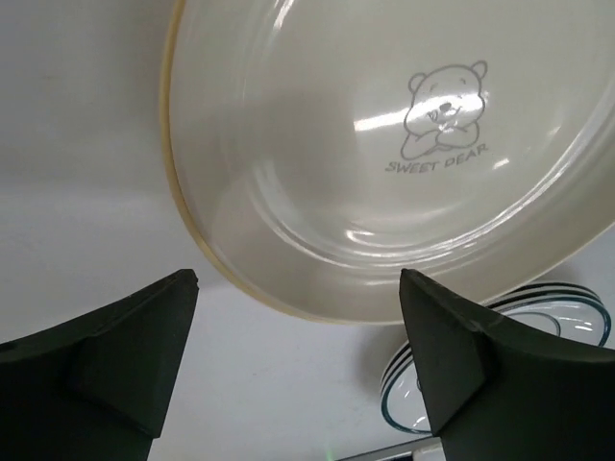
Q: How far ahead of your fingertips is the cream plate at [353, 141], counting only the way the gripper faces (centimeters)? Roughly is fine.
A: Approx. 5 cm
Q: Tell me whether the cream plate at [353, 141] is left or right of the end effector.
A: Right
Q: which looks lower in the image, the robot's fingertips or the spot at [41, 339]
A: The spot at [41, 339]
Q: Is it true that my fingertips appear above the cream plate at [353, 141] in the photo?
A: No
